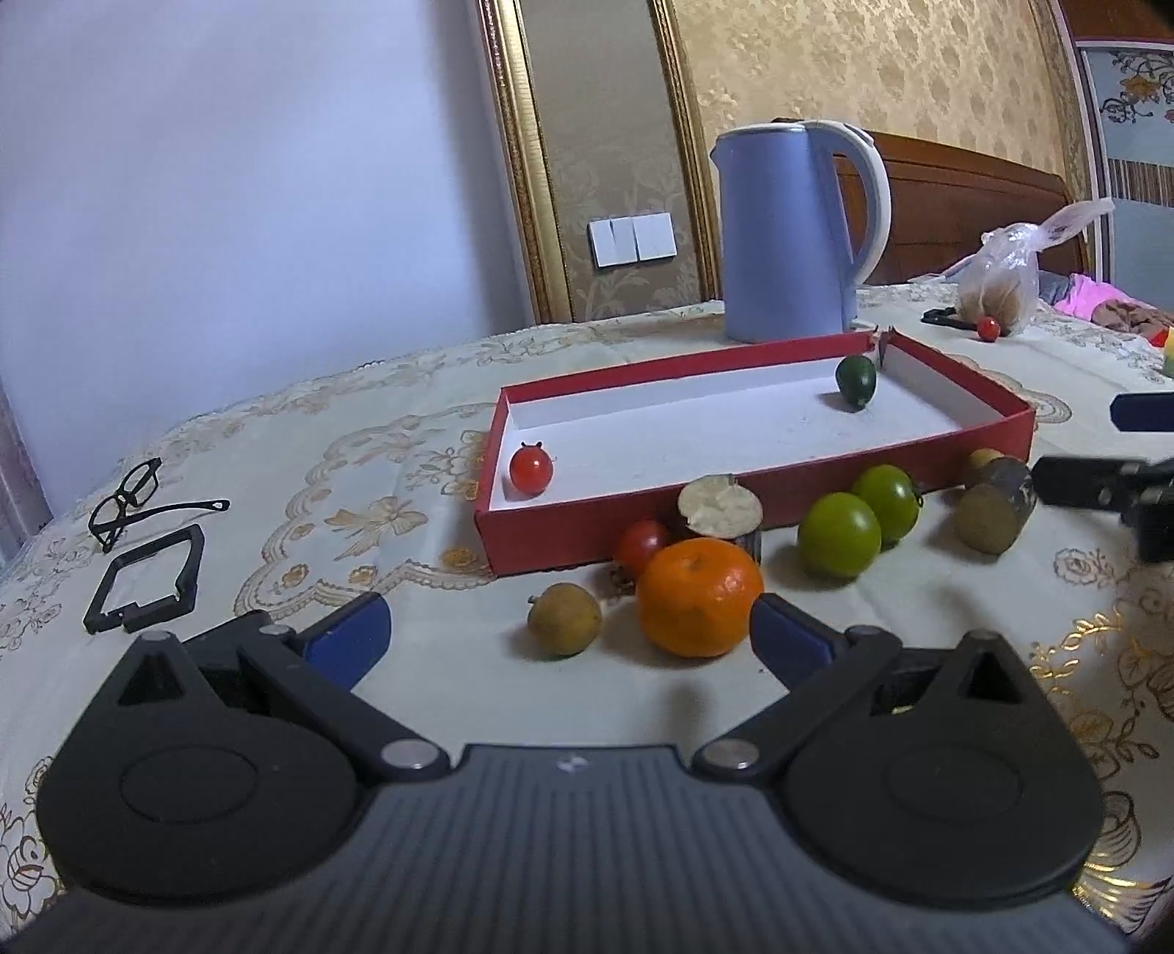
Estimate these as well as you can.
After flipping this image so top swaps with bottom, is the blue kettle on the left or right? right
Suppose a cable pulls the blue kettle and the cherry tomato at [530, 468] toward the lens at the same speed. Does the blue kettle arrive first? no
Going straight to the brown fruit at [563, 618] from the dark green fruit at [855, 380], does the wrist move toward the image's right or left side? left
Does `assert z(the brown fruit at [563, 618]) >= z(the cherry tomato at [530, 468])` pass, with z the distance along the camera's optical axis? no
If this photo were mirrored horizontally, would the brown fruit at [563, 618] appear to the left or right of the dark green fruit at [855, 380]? right
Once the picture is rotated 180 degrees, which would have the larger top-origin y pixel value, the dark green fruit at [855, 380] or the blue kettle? the blue kettle
